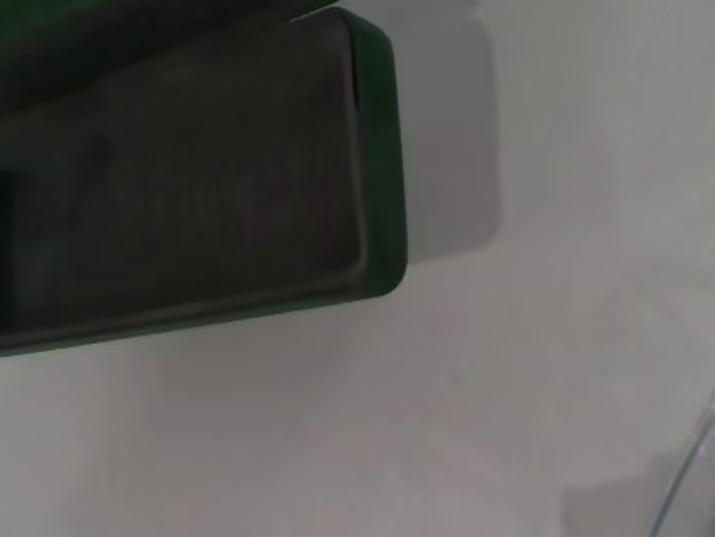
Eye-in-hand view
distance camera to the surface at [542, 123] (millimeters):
297
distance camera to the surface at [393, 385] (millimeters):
300
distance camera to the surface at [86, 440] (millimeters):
349
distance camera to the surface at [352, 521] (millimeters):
297
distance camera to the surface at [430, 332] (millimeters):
298
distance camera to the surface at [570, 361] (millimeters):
277
